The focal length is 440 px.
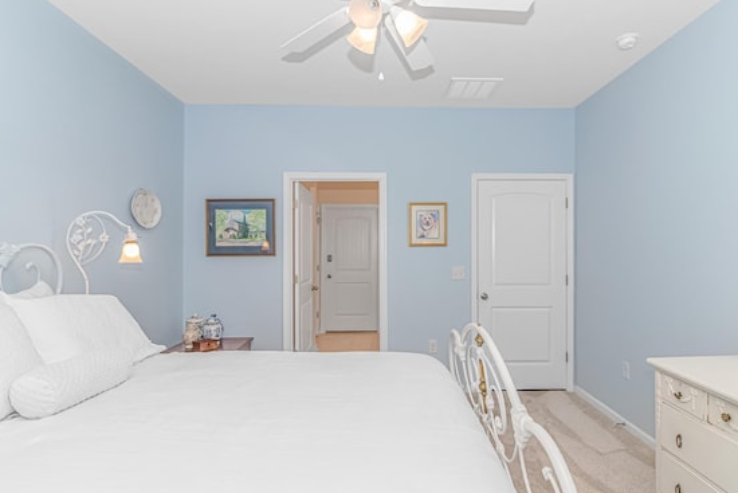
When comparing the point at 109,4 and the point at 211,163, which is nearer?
the point at 109,4

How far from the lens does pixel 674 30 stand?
2.47 meters

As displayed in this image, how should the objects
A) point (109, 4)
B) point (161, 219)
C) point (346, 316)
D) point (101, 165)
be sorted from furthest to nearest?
point (346, 316), point (161, 219), point (101, 165), point (109, 4)

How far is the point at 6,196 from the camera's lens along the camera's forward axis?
2068 mm

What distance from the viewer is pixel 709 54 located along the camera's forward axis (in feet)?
7.46

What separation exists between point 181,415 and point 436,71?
2695 mm

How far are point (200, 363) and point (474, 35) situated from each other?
235 centimetres

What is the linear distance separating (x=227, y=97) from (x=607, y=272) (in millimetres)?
3385

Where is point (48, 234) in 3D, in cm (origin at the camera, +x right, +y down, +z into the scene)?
(-165, -6, 236)

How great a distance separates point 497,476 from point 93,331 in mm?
1689

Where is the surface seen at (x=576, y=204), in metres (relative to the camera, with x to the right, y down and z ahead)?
(1.87, -0.38, 3.93)

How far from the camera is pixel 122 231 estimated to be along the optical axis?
10.0ft

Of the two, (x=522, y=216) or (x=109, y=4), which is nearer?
(x=109, y=4)

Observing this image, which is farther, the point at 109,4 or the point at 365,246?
the point at 365,246

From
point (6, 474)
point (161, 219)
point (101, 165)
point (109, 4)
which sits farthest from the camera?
point (161, 219)

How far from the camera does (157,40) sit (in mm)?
2734

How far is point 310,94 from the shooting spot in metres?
3.63

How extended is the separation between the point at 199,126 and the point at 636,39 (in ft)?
11.1

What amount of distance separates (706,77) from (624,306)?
1593 millimetres

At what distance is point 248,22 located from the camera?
8.15 ft

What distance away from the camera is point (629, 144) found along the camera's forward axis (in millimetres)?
3055

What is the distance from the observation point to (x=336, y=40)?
270 centimetres

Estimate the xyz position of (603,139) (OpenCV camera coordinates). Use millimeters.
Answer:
(1856, -850, 3433)
